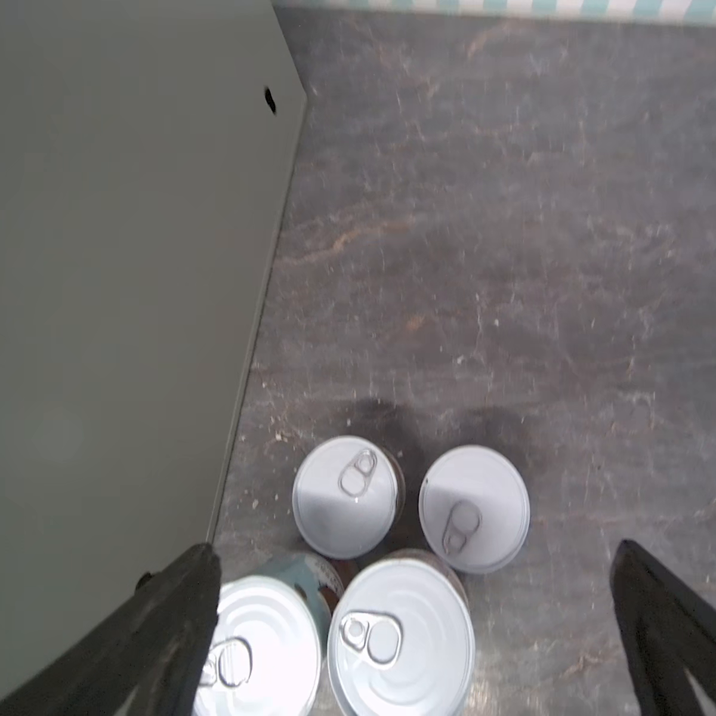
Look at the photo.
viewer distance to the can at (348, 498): 282 mm
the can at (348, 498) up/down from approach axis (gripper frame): down 131 mm
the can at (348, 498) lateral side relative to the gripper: left
